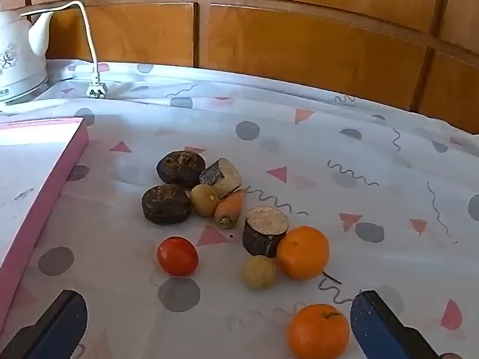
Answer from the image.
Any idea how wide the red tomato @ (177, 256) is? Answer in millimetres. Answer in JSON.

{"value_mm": 31}

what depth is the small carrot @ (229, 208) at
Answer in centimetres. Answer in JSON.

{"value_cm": 28.3}

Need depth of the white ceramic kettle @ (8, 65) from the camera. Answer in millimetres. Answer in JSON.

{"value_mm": 437}

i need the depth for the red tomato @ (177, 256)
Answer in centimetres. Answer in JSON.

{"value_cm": 23.3}

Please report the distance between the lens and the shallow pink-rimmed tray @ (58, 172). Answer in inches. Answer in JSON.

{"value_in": 11.4}

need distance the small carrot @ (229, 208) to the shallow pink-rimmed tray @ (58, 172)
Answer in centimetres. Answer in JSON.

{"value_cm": 17.1}

